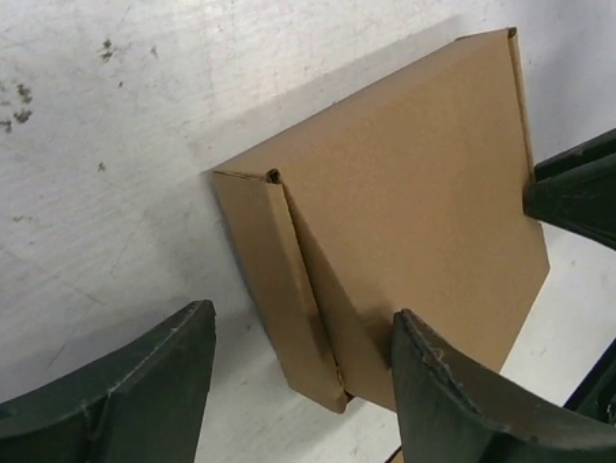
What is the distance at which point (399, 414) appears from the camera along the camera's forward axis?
0.128m

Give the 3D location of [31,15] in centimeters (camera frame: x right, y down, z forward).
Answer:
(-6.2, -4.8, 12.2)

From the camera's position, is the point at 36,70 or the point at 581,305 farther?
the point at 581,305

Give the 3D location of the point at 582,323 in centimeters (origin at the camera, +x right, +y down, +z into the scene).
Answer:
(18.0, 6.0, 34.2)

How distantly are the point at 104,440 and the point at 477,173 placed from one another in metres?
0.151

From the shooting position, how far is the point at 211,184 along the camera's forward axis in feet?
0.511

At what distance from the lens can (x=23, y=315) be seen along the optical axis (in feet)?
0.417

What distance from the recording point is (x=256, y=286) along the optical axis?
0.162 metres

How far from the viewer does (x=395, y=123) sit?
0.519 feet

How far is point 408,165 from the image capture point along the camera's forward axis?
162 mm

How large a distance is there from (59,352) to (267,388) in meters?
0.070

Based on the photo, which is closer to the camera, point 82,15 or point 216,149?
point 82,15

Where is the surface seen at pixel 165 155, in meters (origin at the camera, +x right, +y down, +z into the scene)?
(-0.038, -0.020, 0.146)

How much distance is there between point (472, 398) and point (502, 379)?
1.3 cm

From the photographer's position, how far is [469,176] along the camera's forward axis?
18.3 centimetres

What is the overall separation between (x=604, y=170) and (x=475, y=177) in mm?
51

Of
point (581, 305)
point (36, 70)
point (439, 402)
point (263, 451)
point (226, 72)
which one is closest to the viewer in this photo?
point (439, 402)

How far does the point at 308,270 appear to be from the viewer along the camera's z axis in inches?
5.66

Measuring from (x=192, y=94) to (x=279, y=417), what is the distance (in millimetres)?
109

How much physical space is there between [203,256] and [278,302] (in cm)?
2.6

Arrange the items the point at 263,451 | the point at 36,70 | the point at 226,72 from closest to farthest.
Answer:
the point at 36,70 < the point at 226,72 < the point at 263,451

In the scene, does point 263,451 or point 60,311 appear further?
point 263,451

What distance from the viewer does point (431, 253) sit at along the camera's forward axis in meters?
0.167
